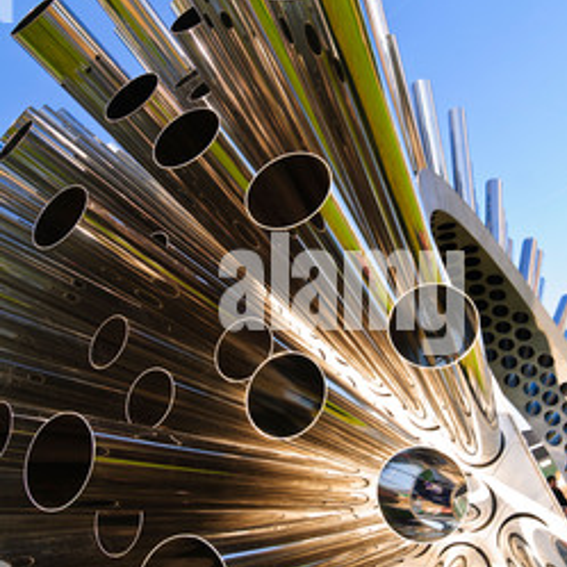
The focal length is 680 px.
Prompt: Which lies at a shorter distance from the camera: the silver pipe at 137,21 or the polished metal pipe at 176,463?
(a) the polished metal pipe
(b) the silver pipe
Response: a

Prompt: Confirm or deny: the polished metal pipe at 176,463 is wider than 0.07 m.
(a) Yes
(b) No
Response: a

